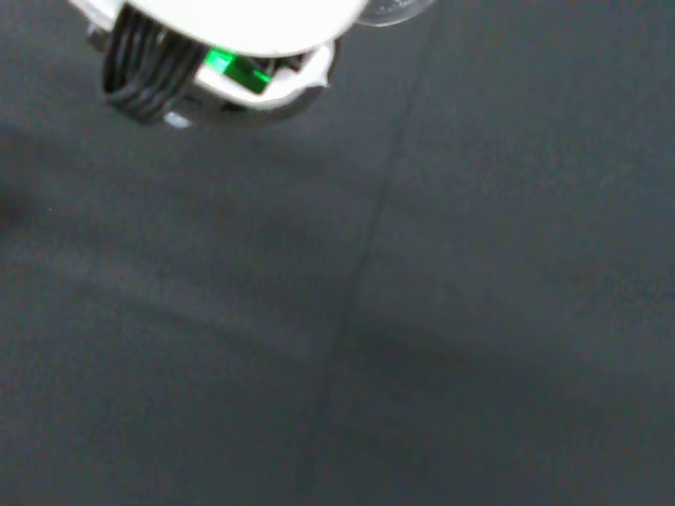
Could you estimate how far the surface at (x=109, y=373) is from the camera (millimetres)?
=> 284 millimetres or so.
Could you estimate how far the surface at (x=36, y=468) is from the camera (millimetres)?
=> 264 millimetres or so.
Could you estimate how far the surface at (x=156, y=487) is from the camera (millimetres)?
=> 271 millimetres or so.
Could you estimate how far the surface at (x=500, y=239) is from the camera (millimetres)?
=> 351 millimetres or so.
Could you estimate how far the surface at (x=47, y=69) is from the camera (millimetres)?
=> 332 millimetres or so.
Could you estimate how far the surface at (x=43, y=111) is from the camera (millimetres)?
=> 323 millimetres or so.
